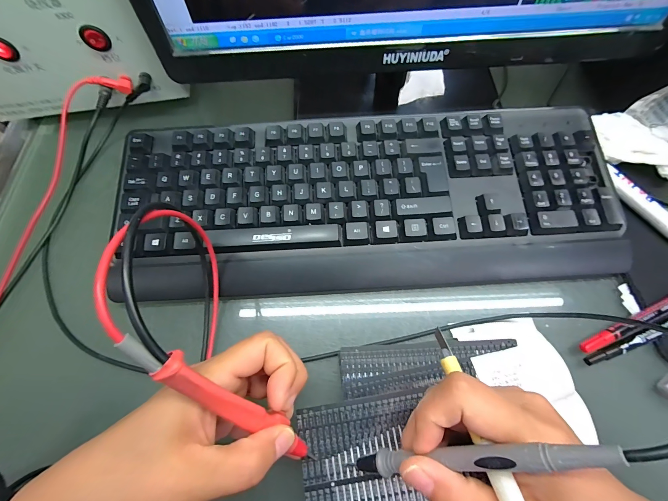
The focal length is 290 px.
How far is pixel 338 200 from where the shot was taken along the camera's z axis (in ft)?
0.814

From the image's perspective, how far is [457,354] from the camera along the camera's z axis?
0.215 metres

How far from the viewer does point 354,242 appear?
24.1 cm

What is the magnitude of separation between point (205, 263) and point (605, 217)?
336 millimetres

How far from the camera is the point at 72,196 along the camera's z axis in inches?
11.36

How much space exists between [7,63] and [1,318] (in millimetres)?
235

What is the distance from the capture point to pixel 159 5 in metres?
0.222

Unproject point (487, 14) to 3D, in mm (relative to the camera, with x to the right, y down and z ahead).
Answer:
(123, -190, 232)

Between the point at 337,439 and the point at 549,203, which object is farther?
the point at 549,203

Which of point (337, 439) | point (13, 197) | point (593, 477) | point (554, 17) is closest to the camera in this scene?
point (593, 477)

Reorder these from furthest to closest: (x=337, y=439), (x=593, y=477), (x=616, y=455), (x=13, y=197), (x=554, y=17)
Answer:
(x=13, y=197) > (x=554, y=17) > (x=337, y=439) > (x=593, y=477) > (x=616, y=455)

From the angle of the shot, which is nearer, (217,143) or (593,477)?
(593,477)

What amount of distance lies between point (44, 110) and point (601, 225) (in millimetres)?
559

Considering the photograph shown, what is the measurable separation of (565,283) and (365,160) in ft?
0.683

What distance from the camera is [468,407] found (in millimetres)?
133

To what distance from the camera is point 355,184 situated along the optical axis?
9.93 inches

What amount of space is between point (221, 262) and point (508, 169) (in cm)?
26.3

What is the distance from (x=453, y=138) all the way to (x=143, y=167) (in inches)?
11.04

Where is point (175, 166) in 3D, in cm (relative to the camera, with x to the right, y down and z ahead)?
(-14.1, -7.5, 25.7)

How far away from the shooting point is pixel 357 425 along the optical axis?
198 mm

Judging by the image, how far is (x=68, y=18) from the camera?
24.9 cm

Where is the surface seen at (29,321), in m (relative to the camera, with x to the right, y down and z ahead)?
(-0.265, 0.062, 0.251)

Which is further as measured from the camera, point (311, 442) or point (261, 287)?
point (261, 287)
